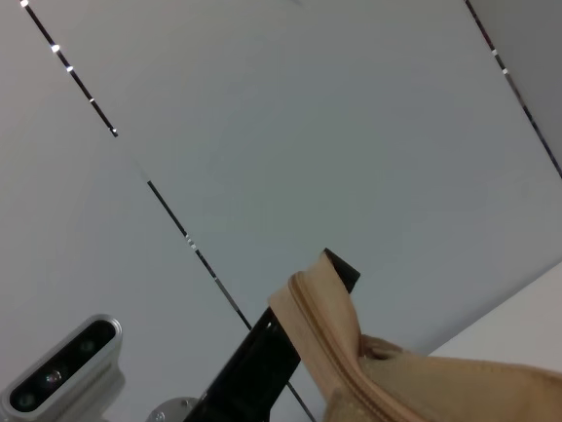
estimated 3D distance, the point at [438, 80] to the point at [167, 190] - 329 mm
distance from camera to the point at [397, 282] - 694 mm
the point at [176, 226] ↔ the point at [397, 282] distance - 266 mm
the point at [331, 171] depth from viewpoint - 671 mm
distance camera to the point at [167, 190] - 658 mm
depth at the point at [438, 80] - 668 mm
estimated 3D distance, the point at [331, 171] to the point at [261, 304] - 175 mm
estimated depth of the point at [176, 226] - 666 mm
